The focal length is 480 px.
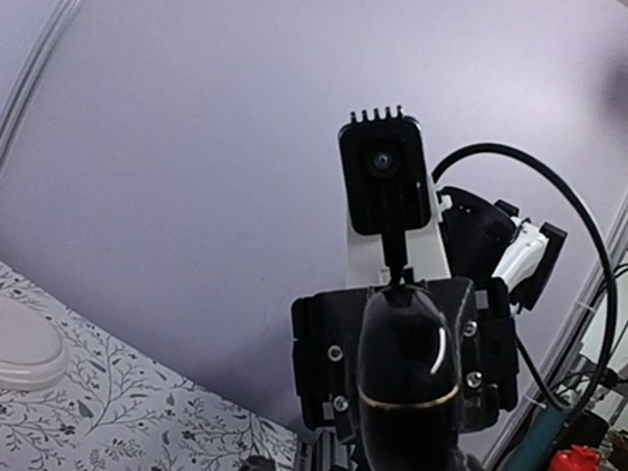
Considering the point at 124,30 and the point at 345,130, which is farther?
the point at 124,30

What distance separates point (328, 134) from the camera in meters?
0.72

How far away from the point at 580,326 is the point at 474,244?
0.57m

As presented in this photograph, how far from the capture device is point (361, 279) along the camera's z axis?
0.743 ft

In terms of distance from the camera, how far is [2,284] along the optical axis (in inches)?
25.09

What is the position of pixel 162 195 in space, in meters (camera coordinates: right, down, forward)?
(-0.241, -0.063, 0.741)

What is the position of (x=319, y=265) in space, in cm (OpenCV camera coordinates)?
(0.9, 4.6, 73.6)

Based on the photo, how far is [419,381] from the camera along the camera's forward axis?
0.09 m

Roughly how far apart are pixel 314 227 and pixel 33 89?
563 mm

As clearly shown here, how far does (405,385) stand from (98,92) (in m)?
0.80

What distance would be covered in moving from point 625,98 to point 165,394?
881 millimetres

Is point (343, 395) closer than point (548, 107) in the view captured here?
Yes

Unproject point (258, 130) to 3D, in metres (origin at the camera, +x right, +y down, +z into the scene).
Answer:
(-0.086, -0.161, 0.728)

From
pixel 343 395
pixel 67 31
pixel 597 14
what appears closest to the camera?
pixel 343 395

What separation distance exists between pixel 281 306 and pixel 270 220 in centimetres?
13.4

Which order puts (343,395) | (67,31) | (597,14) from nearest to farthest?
(343,395), (597,14), (67,31)

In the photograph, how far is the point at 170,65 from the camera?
2.394 feet

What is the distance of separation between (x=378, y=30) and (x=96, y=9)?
49.5cm

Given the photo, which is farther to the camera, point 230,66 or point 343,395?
point 230,66

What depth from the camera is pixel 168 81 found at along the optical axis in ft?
2.40

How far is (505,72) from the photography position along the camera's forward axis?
0.70 meters

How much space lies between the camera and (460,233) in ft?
0.91

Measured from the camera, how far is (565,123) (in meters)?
0.70
